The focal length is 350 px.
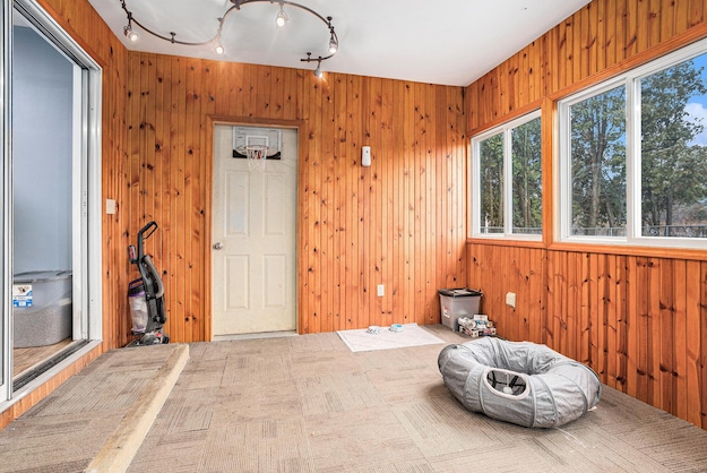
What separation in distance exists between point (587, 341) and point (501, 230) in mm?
1444

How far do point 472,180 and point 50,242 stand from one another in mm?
4152

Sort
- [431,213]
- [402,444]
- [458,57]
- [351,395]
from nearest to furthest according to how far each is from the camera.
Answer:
[402,444], [351,395], [458,57], [431,213]

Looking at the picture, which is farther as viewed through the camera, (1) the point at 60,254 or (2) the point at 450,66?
(2) the point at 450,66

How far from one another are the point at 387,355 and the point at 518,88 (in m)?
2.79

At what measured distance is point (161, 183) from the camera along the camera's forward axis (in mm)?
3387

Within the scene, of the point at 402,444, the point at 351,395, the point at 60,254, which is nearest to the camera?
the point at 402,444

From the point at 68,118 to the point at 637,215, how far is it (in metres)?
4.23

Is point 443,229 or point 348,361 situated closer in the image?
point 348,361

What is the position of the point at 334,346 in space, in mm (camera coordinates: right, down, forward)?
(-184, 1046, 3337)

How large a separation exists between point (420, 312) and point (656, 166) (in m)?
2.52

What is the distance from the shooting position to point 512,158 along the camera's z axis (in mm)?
3637

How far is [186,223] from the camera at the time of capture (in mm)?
3428

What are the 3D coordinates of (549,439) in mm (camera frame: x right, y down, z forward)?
(1029, 1068, 1861)

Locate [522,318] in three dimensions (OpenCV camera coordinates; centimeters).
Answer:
(160, 78, 335)

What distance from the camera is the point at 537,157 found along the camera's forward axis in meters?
3.28

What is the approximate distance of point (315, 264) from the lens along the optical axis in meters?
3.76

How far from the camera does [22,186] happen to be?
280 cm

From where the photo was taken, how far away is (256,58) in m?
3.46

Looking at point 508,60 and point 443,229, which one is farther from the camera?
point 443,229

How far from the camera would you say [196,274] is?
11.3 feet

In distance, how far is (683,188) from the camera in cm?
215

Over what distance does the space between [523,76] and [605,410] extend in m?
2.81
